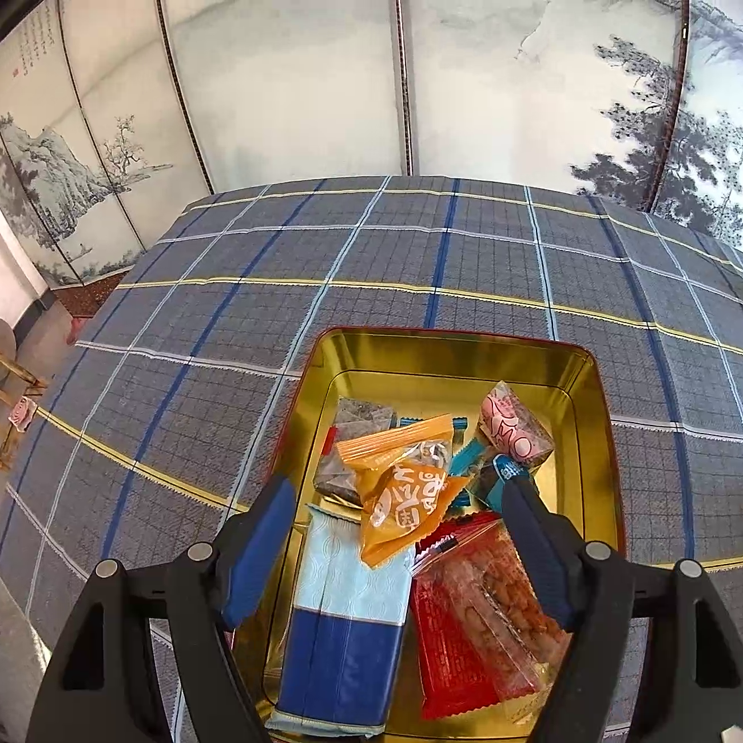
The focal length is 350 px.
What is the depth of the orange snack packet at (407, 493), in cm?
16.3
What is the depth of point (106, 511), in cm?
20.0
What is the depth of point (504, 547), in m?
0.152
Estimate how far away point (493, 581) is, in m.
0.143
